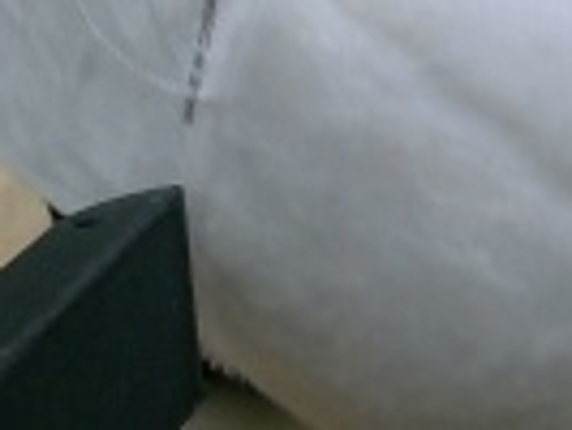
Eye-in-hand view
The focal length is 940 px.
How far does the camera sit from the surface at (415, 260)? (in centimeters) 8.7cm
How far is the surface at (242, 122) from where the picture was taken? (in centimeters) 8.5cm
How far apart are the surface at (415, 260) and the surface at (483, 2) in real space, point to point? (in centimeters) 2.4cm
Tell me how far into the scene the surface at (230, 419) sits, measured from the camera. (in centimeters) 19.3cm
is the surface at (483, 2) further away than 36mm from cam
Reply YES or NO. YES
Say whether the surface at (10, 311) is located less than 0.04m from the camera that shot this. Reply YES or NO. NO
